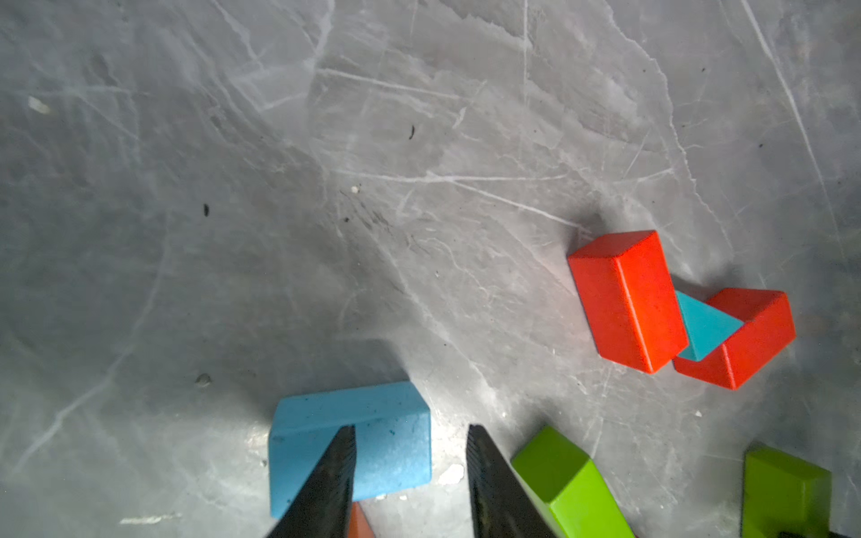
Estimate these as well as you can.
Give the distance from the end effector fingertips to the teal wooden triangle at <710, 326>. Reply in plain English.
Right now, the teal wooden triangle at <710, 326> is 164mm from the gripper tips.
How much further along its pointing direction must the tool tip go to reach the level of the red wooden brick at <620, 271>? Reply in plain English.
The along-axis distance from the fingertips to the red wooden brick at <620, 271> works out to 61mm.
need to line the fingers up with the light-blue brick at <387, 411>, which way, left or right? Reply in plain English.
In this image, the light-blue brick at <387, 411> sits on the gripper's left.
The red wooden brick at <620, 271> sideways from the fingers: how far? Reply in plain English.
Compared with the fingertips, the red wooden brick at <620, 271> sits off to the side by 92mm right.
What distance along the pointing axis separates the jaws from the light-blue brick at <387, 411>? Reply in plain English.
Projected onto the approach axis, the distance from the fingertips to the light-blue brick at <387, 411> comes to 16mm.
